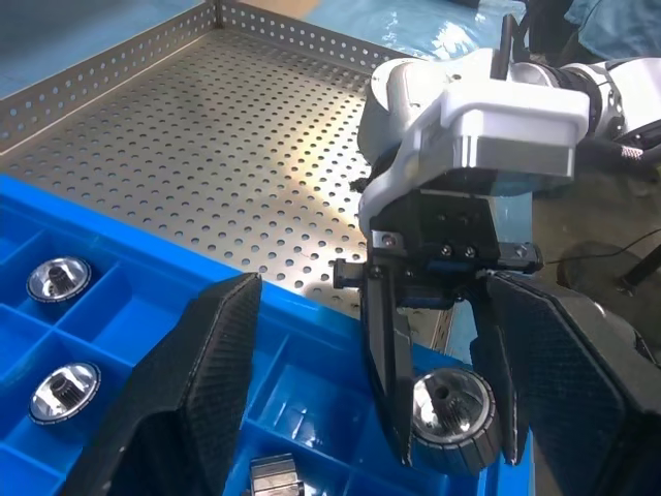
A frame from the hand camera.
Can you estimate how far point (256, 286) is from point (168, 47) in metres? Tell me briefly.

Roughly 0.506 m.

i need the depth for point (12, 120)
Measure in metres. Tell me briefly.

Around 0.349 m.

Tell me the distance from the camera to point (256, 286). Measure in metres. Tell me briefly.

Depth: 0.102 m.

Along the viewing direction, how far away is point (432, 396) in metres? Tell me briefly.

The depth is 0.150 m.

